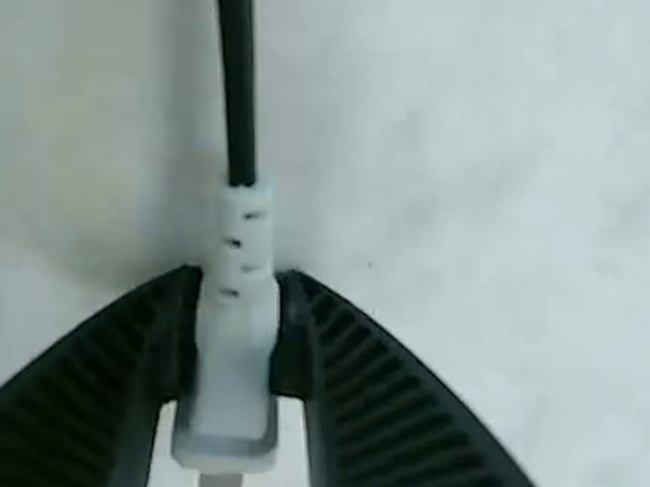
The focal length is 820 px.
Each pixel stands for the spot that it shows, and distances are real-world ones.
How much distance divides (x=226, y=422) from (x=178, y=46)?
0.052m

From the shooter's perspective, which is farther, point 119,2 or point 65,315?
point 65,315

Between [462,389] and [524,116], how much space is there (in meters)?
0.046

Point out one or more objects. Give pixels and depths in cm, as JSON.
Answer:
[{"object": "table", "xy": [583, 123], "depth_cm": 10.6}]

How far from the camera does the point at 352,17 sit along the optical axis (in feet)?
0.319

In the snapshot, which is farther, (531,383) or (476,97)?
(531,383)

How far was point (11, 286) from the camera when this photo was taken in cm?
11.6

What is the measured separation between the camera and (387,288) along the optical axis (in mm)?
119

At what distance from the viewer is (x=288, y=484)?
0.461 feet

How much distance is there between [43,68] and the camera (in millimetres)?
99

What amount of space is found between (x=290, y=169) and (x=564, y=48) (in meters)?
0.037

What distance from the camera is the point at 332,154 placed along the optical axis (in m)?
0.107

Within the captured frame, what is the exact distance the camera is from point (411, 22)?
9.8cm

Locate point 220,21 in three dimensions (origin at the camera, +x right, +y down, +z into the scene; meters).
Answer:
(-0.012, -0.025, 0.092)

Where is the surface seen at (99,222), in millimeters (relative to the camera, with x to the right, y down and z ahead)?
(-31, -3, 111)

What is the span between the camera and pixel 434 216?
0.113m

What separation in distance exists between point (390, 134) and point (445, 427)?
0.120 feet
